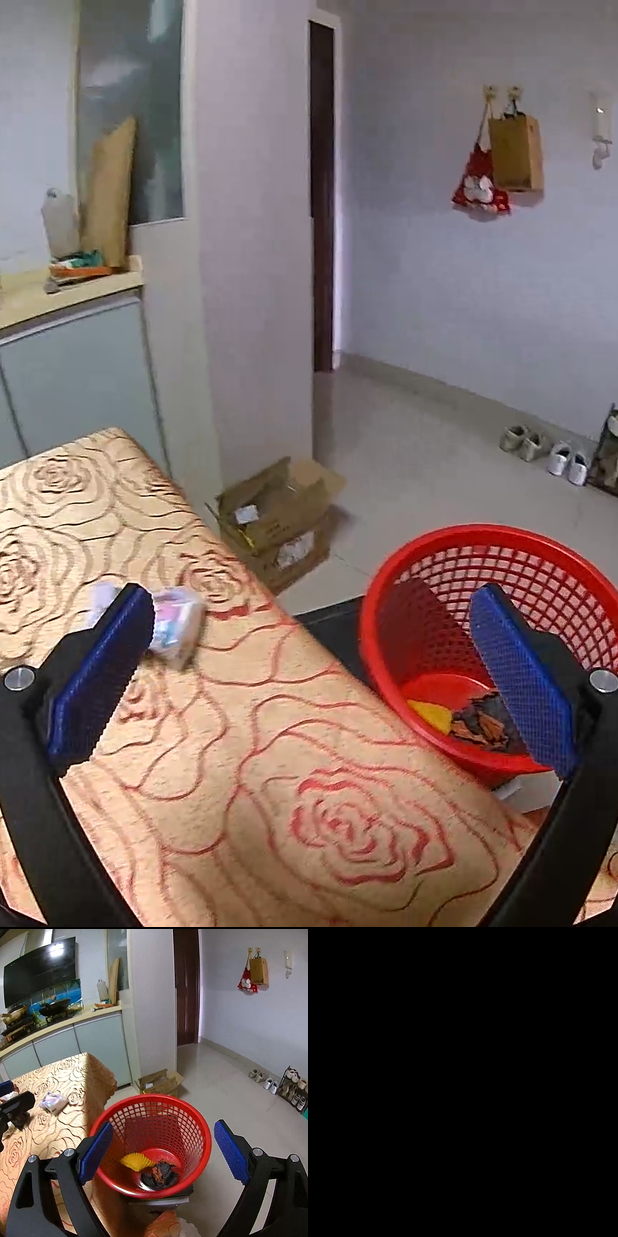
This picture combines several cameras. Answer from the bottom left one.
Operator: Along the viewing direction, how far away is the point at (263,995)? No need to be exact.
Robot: Roughly 104 cm
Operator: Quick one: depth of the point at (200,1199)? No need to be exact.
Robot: Roughly 58 cm
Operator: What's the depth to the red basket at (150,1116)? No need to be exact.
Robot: Roughly 32 cm
